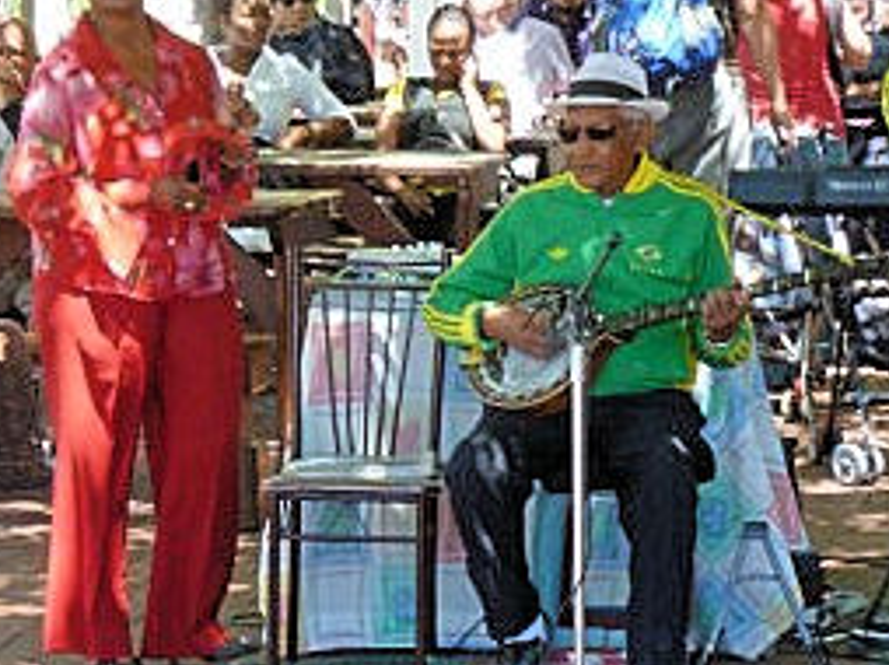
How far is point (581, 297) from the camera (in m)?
7.840
